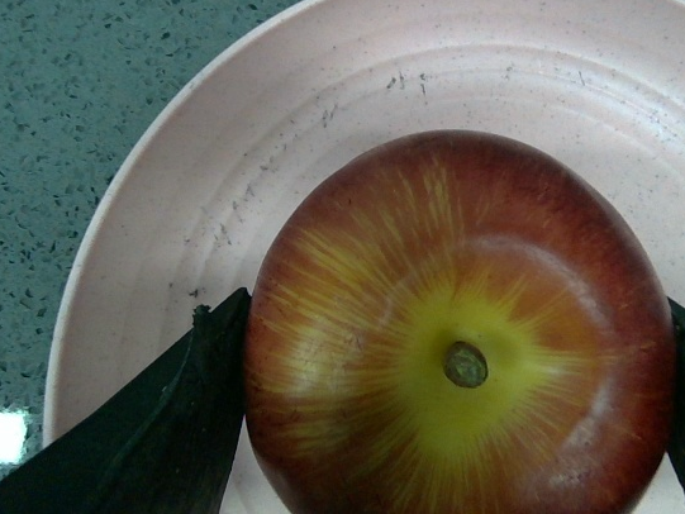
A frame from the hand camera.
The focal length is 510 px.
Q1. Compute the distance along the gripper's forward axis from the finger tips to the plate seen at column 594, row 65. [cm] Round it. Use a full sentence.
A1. For the fingertips to be even with the plate, the arm must advance 8 centimeters.

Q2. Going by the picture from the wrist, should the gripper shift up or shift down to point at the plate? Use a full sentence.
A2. To be aimed dead at the plate, I should move in my camera view up.

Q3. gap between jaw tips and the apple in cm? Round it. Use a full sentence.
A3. The distance separating the apple from the fingertips is 3 centimeters.

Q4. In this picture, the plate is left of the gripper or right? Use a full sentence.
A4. The plate lies to the gripper's right.

